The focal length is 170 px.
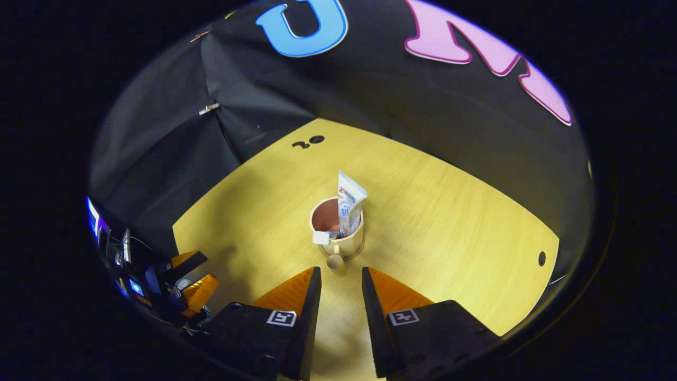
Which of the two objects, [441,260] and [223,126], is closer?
[441,260]

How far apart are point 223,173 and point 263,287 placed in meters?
0.920

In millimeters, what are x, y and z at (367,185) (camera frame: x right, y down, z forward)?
(69, -27, 402)

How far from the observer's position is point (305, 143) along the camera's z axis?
56.0cm

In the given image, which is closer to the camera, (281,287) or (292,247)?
(281,287)

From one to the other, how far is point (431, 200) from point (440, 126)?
0.199 m

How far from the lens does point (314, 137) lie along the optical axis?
58.3 cm

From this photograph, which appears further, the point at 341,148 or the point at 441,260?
the point at 341,148

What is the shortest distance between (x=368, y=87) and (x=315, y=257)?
17.56 inches

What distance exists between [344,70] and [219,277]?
0.630m

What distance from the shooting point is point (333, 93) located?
429mm

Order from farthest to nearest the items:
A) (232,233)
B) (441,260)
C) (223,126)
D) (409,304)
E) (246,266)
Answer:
(223,126), (232,233), (246,266), (441,260), (409,304)

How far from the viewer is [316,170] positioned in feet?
1.514

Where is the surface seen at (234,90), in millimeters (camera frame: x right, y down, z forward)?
(-463, -530, 505)

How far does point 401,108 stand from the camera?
34.0 centimetres

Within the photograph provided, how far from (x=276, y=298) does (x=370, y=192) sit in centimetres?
32.9

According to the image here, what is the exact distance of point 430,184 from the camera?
378mm

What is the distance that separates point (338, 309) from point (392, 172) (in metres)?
0.372

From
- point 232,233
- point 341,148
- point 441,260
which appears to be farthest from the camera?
point 341,148

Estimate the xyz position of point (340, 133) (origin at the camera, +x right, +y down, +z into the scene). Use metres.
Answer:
(0.007, -0.257, 0.582)

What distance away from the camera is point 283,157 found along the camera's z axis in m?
0.524

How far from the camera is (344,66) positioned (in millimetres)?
294

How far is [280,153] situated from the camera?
543 millimetres
